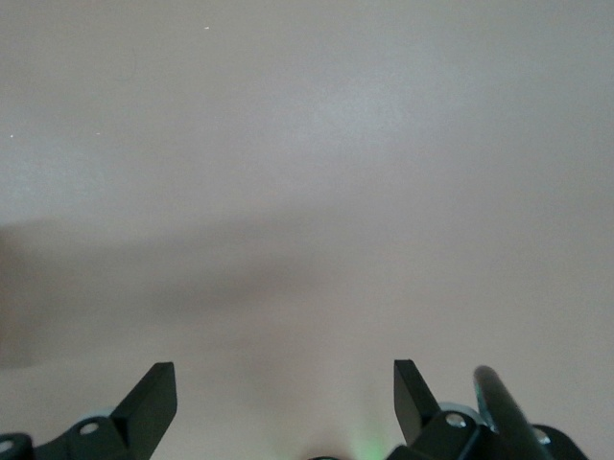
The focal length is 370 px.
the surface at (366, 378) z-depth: 68 cm
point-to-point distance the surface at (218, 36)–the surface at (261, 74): 9 cm
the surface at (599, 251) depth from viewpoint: 63 cm
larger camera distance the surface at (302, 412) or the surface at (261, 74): The surface at (302, 412)
